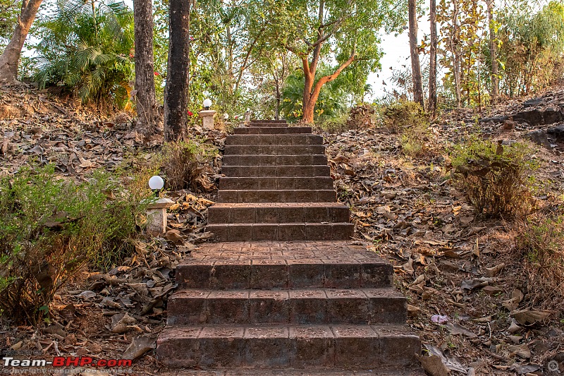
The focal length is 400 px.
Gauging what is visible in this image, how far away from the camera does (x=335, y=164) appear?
6418mm

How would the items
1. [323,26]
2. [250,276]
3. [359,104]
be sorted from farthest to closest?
1. [323,26]
2. [359,104]
3. [250,276]

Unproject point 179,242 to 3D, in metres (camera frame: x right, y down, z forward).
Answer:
(-1.06, 0.56, 4.15)

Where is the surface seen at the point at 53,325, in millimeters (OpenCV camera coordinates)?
(-1580, 953, 2771)

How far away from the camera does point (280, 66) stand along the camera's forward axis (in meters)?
17.3

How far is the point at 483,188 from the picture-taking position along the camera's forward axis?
14.3ft

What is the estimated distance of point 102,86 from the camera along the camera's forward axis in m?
9.03

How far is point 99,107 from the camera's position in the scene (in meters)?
9.10

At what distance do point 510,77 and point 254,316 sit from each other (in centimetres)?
1125

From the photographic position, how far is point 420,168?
6246mm

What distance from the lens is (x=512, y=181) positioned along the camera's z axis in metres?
4.19

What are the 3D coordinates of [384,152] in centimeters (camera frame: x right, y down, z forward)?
(184, -63, 718)

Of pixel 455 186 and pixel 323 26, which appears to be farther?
pixel 323 26

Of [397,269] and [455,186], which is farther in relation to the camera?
[455,186]

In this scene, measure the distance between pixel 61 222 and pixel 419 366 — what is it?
2.66m

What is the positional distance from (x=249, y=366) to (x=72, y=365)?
3.63 ft

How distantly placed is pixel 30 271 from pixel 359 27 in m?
13.3

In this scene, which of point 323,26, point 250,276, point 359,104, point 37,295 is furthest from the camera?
point 323,26

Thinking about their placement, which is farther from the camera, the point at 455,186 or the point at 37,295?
the point at 455,186

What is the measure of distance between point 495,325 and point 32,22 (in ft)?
37.3

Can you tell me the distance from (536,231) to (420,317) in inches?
49.2

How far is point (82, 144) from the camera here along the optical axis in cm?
646

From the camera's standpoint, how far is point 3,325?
269 centimetres
